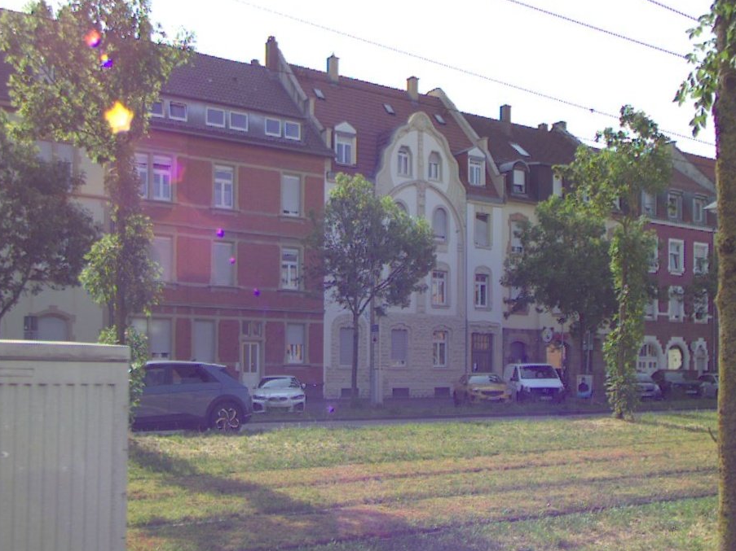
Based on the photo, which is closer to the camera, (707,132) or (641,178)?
(707,132)

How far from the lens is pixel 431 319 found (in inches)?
1741

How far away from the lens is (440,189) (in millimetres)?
45384

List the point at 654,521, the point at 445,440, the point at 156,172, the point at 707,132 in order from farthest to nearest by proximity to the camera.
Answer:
the point at 156,172
the point at 445,440
the point at 654,521
the point at 707,132

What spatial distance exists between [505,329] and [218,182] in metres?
19.4

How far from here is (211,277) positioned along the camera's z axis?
122 ft

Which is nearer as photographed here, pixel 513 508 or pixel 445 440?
pixel 513 508

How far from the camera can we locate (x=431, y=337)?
44.8 m

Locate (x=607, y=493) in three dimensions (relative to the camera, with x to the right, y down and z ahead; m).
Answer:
(2.72, 2.41, 9.27)

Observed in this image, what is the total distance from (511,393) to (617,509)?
23219 mm

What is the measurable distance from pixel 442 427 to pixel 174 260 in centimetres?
2208

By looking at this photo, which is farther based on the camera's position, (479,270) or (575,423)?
(479,270)

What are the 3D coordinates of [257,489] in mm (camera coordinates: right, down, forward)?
(-1296, 2407, 9165)

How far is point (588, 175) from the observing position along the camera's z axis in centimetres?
2273

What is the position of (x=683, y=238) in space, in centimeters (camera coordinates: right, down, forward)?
(2164, -234, 5817)

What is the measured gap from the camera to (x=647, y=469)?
37.5ft

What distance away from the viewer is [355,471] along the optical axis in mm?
10731

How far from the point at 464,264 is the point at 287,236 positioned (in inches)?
455

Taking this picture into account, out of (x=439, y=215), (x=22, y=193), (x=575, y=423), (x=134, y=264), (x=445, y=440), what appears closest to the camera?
(x=134, y=264)

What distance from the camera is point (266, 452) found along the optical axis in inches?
496

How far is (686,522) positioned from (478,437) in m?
7.93

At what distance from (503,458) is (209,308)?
26221 mm

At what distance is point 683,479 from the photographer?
1045 cm
